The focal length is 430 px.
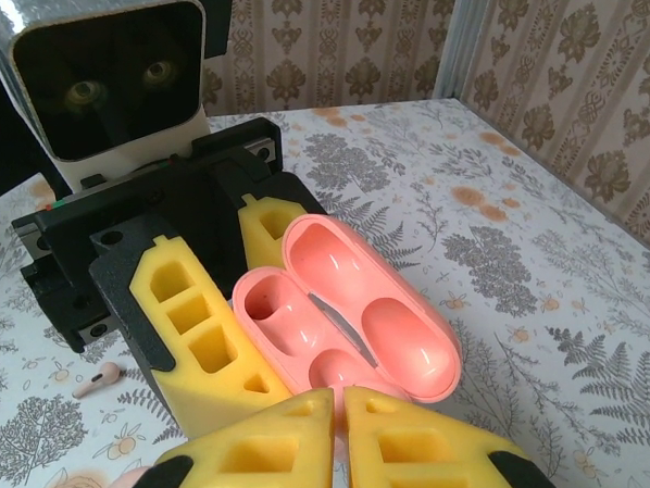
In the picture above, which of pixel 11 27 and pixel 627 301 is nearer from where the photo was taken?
pixel 11 27

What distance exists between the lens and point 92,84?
0.097 m

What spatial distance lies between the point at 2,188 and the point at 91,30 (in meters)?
0.166

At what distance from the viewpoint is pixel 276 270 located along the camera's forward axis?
0.125 metres

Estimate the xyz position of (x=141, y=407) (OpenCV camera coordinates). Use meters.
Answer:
(-0.131, 0.117, 0.304)

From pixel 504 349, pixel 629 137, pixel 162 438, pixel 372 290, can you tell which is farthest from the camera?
pixel 629 137

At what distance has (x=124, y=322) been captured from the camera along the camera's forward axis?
0.110 metres

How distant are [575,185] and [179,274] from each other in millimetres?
639

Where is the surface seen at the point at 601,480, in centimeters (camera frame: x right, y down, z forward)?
(19.1, 16.3, 28.5)

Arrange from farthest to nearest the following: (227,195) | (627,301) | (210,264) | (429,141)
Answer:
(429,141)
(627,301)
(210,264)
(227,195)

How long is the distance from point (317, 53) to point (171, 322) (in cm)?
68.8

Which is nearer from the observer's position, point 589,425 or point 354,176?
point 589,425

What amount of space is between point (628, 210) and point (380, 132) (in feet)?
1.153

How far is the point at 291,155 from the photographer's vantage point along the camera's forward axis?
0.575 m

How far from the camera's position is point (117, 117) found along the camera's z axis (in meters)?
0.110

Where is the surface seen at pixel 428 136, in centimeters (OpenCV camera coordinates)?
(16.0, -16.5, 64.9)

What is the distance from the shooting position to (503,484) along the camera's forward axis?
5.5 centimetres

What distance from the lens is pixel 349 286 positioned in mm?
116

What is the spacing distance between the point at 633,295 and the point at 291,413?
471 millimetres

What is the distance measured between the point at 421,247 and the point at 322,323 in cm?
35.2

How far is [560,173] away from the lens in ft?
2.062

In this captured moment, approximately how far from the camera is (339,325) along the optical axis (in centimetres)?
11.7

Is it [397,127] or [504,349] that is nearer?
[504,349]
